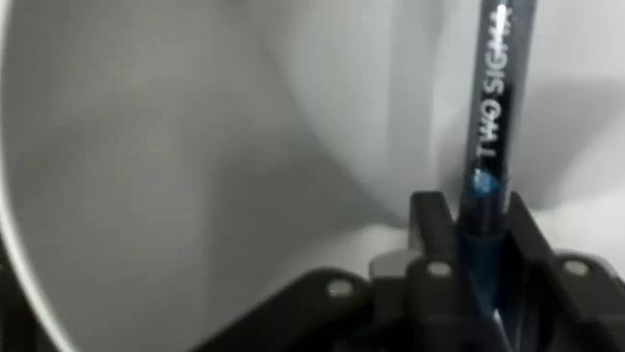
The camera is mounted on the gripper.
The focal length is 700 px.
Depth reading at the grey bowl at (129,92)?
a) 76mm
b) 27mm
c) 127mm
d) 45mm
c)
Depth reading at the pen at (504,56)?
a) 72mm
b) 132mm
b)
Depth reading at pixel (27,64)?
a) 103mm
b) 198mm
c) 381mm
a)
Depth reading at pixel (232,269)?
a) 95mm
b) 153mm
b)
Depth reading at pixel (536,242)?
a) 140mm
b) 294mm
a)
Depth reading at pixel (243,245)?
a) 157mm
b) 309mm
a)
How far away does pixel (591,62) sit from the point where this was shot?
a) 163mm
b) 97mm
a)
